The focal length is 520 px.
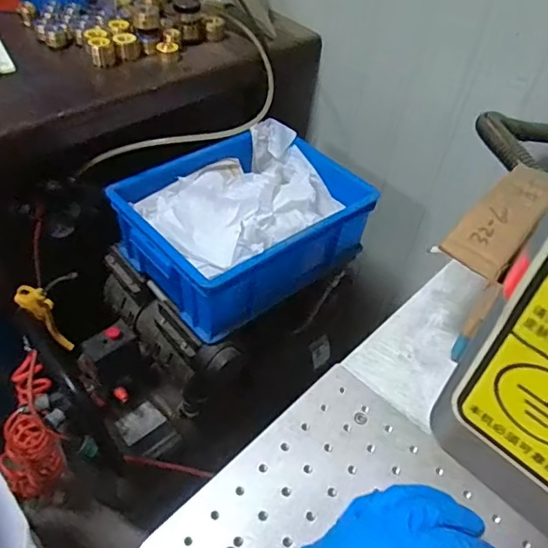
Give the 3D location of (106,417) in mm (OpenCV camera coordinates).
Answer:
(-272, 232, 851)

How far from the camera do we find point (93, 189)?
0.798 m

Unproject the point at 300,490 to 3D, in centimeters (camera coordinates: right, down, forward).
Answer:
(2.0, 16.6, 40.2)

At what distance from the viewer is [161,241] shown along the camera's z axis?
700 millimetres

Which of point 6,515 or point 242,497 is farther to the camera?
point 6,515

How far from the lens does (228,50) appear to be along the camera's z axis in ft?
2.786

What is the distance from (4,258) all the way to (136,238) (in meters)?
0.491

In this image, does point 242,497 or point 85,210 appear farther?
point 85,210

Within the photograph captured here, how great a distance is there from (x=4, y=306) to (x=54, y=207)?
479mm

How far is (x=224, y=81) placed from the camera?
2.737ft

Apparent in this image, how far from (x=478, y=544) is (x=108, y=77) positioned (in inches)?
29.34

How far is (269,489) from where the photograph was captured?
40.1 cm

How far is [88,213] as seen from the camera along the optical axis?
825 millimetres

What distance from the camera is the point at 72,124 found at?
0.723 metres

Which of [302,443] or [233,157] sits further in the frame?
[233,157]

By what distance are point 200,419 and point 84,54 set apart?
0.625 m

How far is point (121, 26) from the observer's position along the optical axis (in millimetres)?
814

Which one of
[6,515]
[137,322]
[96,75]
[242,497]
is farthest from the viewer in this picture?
[137,322]

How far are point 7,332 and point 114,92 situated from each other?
0.692 meters

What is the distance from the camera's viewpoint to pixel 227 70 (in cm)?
84.1

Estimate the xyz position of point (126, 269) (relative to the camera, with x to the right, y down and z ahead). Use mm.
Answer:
(-237, -7, 836)

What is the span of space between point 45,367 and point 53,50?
53.0 centimetres

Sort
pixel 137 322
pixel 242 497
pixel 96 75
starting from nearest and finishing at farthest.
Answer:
pixel 242 497 < pixel 96 75 < pixel 137 322
